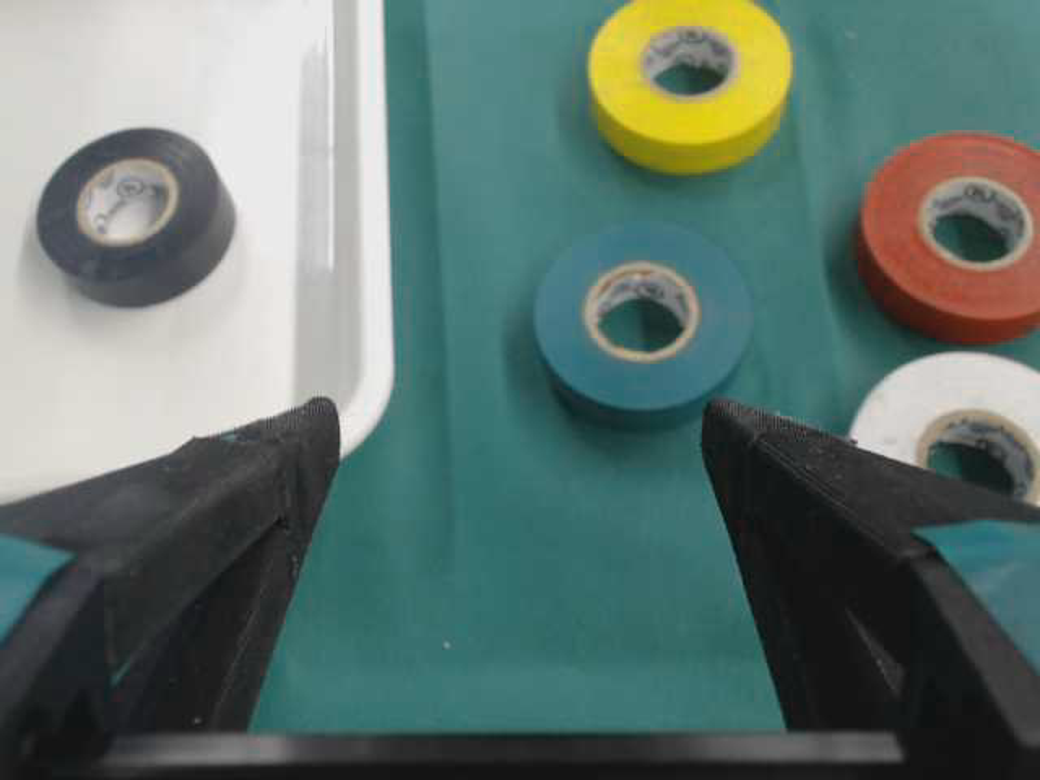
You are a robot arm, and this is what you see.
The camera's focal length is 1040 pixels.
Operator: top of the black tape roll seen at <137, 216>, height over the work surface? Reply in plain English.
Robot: The top of the black tape roll seen at <137, 216> is 0.025 m above the work surface.
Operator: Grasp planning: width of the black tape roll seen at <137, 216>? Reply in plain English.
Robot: The black tape roll seen at <137, 216> is approximately 0.064 m in width.
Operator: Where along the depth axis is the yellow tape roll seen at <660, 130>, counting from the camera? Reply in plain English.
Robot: The camera sees the yellow tape roll seen at <660, 130> at a depth of 0.371 m.
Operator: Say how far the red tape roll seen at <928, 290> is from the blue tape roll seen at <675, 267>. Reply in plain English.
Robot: The actual distance between the red tape roll seen at <928, 290> and the blue tape roll seen at <675, 267> is close to 0.081 m.
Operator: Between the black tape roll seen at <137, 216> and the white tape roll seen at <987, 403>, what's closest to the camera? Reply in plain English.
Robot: Comparing the black tape roll seen at <137, 216> with the white tape roll seen at <987, 403>, the nearer to the camera is the white tape roll.
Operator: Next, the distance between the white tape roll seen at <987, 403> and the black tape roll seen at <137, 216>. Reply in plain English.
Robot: The distance from the white tape roll seen at <987, 403> to the black tape roll seen at <137, 216> is 0.304 m.
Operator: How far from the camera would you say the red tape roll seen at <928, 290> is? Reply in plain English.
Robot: The range from the camera to the red tape roll seen at <928, 290> is 0.334 m.
